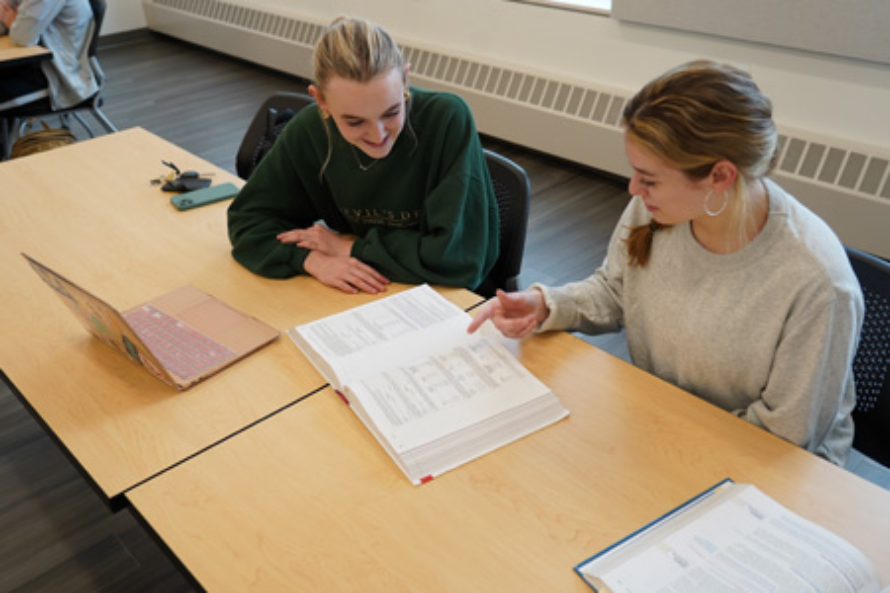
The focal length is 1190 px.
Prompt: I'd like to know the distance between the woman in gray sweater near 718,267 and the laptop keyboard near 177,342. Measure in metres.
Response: 1.03 metres

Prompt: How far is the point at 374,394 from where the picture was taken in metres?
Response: 2.11 metres

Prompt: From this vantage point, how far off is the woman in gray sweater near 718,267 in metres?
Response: 2.08 metres

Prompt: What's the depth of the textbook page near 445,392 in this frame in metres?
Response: 2.10 metres

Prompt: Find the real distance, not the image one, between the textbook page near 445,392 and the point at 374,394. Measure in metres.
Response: 0.13 metres

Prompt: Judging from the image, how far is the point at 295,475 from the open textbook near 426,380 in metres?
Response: 0.30 metres

